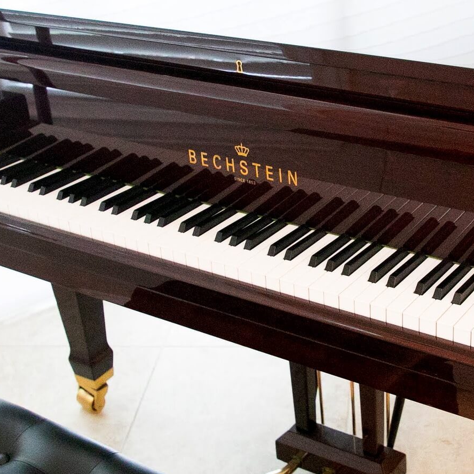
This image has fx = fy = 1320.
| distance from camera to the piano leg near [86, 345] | 2.6 meters |
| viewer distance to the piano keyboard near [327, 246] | 1.9 meters |
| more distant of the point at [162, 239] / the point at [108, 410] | the point at [108, 410] |
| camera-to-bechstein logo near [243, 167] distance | 2.0 meters |
